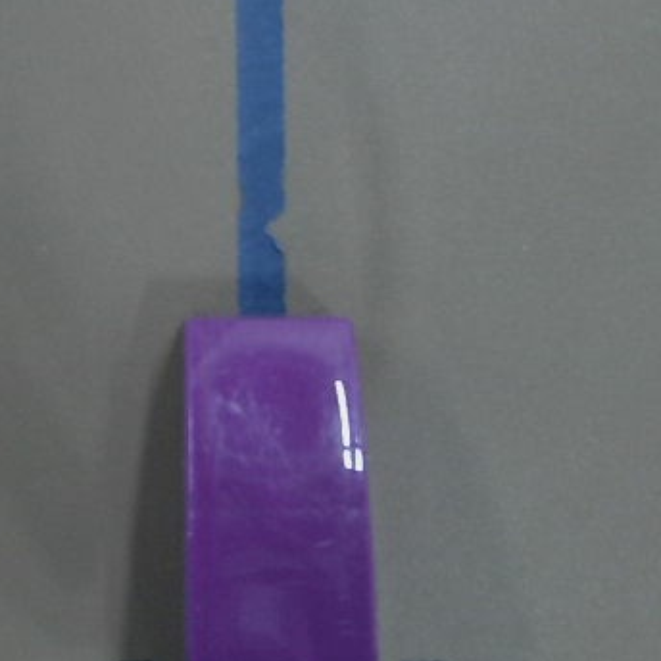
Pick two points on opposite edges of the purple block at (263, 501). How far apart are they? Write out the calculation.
Actual span: about 3.0 cm
Edge pixels: (186, 502), (367, 501)
Span in pixels = sqrt((367 - 186)^2 + (502 - 501)^2) = 181 px
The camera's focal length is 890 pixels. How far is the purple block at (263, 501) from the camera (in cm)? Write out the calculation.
Distance from the camera = focal length * actual span / span in pixels = 890 * 3.0 / 181 = 14.8 cm
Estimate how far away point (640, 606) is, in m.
0.18
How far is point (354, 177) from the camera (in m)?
0.18
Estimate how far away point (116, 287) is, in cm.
18.2
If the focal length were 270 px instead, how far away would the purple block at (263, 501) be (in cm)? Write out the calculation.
Distance from the camera = focal length * actual span / span in pixels = 270 * 3.0 / 181 = 4.5 cm
